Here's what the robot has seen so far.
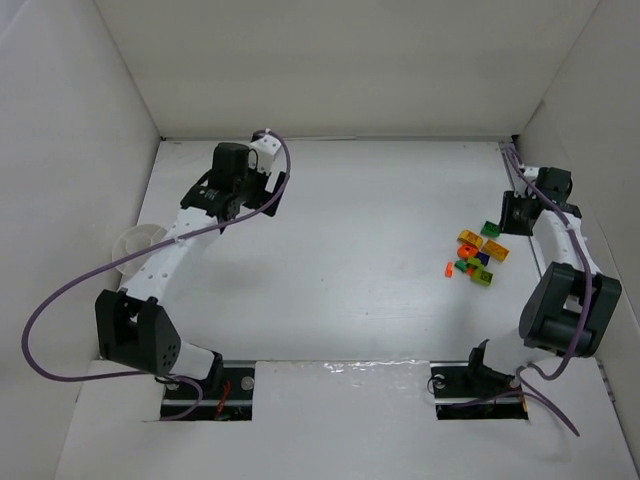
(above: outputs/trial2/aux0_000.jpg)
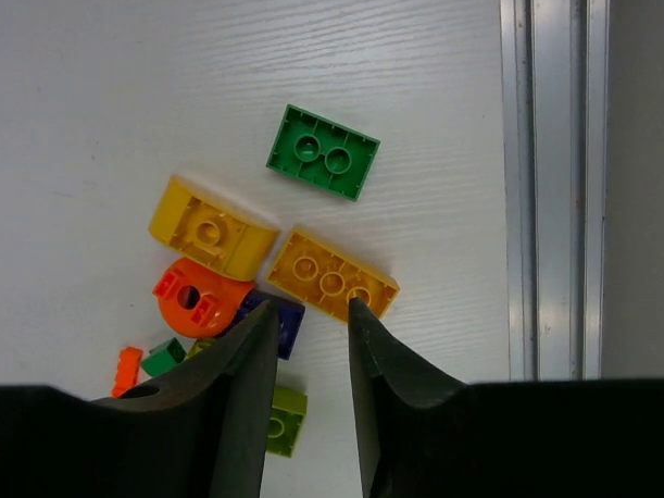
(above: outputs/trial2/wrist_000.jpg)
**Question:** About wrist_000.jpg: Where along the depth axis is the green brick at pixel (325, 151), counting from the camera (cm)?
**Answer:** 21.0cm

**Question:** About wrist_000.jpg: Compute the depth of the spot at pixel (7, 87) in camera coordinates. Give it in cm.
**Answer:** 21.7cm

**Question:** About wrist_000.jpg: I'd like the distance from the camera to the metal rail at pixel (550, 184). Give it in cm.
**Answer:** 24.9cm

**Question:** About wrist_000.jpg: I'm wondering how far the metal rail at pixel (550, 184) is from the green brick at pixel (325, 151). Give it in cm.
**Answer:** 13.6cm

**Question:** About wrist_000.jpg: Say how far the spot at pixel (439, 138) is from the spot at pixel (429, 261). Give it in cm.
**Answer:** 6.7cm

